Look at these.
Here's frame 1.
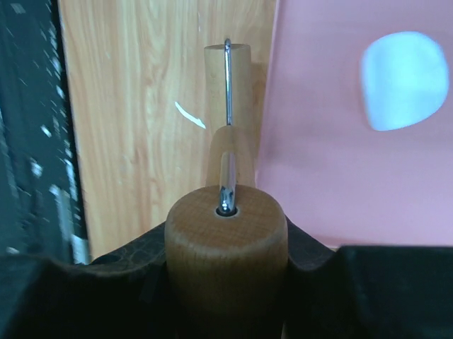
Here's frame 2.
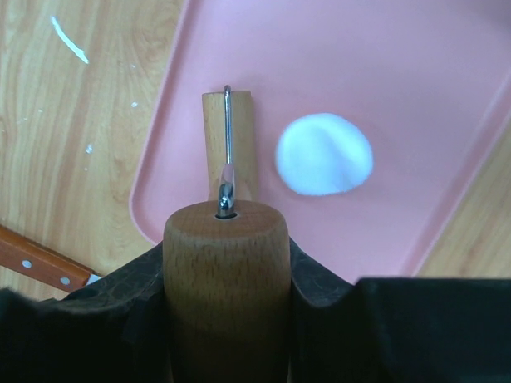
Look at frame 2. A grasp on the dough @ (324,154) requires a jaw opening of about 0.065 m.
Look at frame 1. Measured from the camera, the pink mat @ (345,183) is 0.283 m away.
